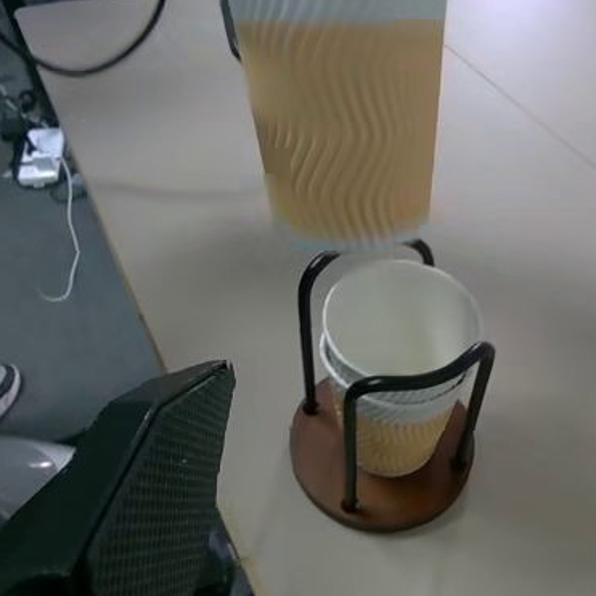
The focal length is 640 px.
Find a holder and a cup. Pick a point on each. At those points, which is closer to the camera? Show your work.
Holder: pixel (395, 503), depth ≈ 33.5 cm
Cup: pixel (334, 13), depth ≈ 18.4 cm
Depths: 18.4 < 33.5
Closer: cup
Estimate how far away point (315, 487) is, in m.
0.340
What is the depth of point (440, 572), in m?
0.322
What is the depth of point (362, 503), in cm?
33.4
